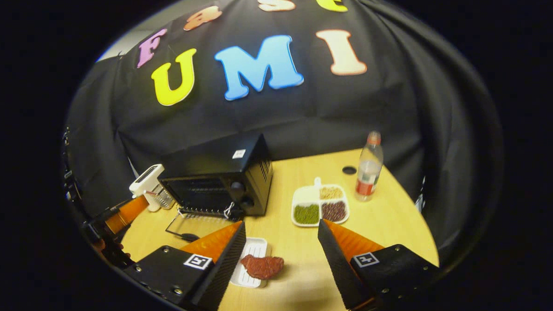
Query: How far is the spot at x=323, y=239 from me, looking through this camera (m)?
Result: Approximately 0.115 m
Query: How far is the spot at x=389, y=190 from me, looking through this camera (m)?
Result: Approximately 0.345 m
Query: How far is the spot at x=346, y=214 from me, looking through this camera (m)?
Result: Approximately 0.320 m
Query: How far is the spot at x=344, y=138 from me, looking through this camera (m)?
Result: Approximately 0.602 m
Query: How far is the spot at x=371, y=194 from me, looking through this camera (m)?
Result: Approximately 0.323 m
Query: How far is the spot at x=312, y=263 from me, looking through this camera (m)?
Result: Approximately 0.232 m
